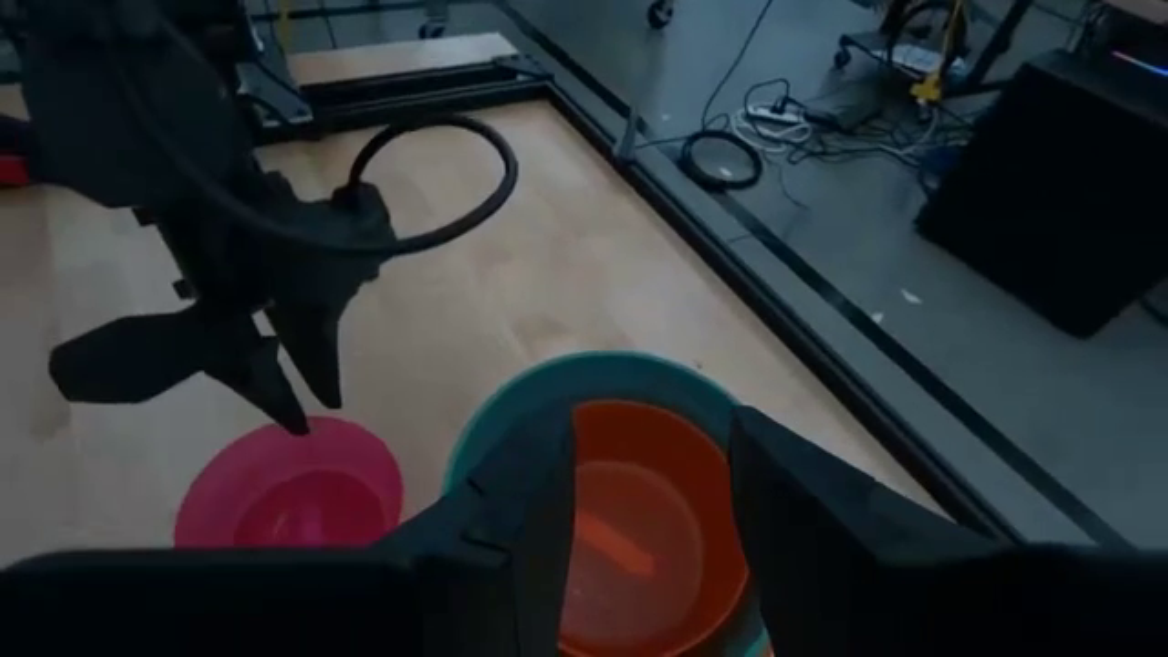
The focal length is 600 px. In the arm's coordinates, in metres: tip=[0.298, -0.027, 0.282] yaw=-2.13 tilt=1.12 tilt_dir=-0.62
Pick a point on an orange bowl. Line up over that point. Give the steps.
Orange bowl: at (659, 563)
Spot straight below the gripper: below the picture
Error right in the picture ≈ 0.044 m
Error up in the picture ≈ 0.051 m
Picture right, in the arm's axes = (cos(yaw), sin(yaw)) = (cos(-2.13), sin(-2.13)) = (-0.531, -0.848)
Picture up, in the arm's axes = (-sin(yaw), cos(yaw)) = (0.848, -0.531)
Move = error right * picture right + error up * picture up = 0.044 * (-0.531, -0.848) + 0.051 * (0.848, -0.531) = (0.020, -0.064) m
New position = tip + move = (0.298, -0.027) + (0.020, -0.064) = (0.318, -0.091) m
Length of the move = sqrt(0.020^2 + (-0.064)^2) = 0.067 m
Already lined up (within 0.02 m)? 0.067 >= 0.02, so no
